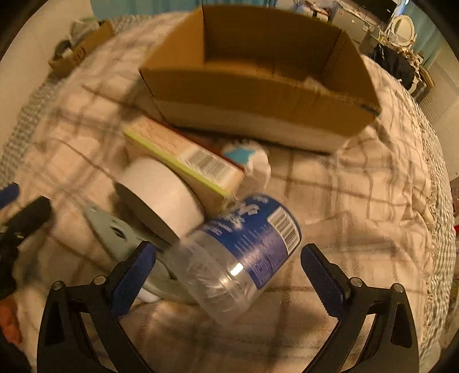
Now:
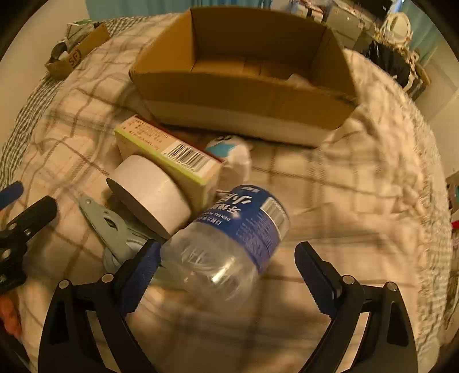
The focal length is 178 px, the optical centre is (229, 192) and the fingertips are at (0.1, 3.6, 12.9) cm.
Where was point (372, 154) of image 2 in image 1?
[386, 161]
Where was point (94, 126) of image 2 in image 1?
[100, 126]
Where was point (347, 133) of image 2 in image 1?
[361, 139]
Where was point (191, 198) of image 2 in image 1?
[207, 205]
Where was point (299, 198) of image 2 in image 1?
[317, 207]
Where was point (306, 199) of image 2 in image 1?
[324, 208]
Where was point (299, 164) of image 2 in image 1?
[317, 171]
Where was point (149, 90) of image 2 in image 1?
[160, 89]
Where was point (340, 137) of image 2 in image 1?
[355, 144]
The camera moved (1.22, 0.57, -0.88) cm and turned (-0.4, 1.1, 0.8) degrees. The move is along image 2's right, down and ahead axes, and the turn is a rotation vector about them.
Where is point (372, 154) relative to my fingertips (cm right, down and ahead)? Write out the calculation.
In image 1: (386, 161)
Lens distortion: too large to triangulate
Estimated depth ≈ 17.2 cm
Right of the camera ≈ 18.8 cm
Down from the camera ≈ -5.0 cm
From the fingertips = (right, down, depth) − fingertips = (18.8, -5.0, 17.2) − (0.1, 3.6, 12.9) = (18.7, -8.6, 4.3) cm
Between the fingers? no
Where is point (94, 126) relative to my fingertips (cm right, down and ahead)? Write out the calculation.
In image 1: (100, 126)
Lens distortion: too large to triangulate
Estimated depth ≈ 15.5 cm
Right of the camera ≈ -16.1 cm
Down from the camera ≈ -7.8 cm
From the fingertips = (right, down, depth) − fingertips = (-16.1, -7.8, 15.5) − (0.1, 3.6, 12.9) = (-16.2, -11.4, 2.6) cm
Between the fingers? no
